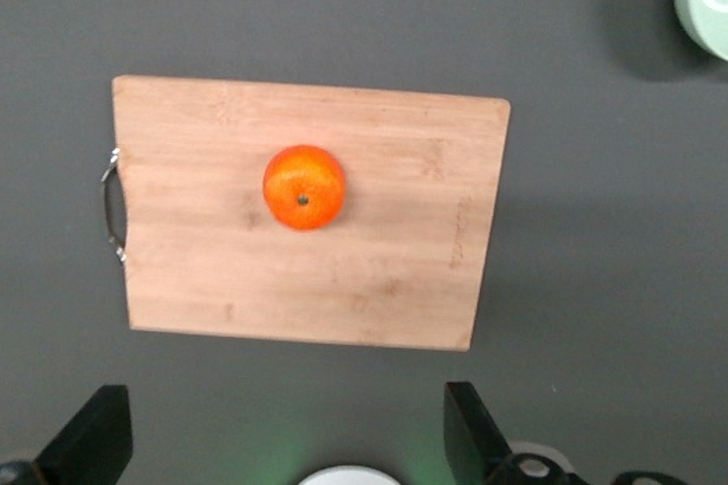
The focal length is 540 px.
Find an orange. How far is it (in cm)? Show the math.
Location: (305, 184)
Endpoints: (303, 144), (303, 229)
Size in the image = 229 - 144 = 85 px
Physical size ~ 6.8 cm
Depth = focal length * physical size / size in the image = 540 * 6.8 / 85 = 43.2 cm
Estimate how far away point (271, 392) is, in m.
0.56
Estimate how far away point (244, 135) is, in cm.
45.7
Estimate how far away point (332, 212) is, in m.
0.43
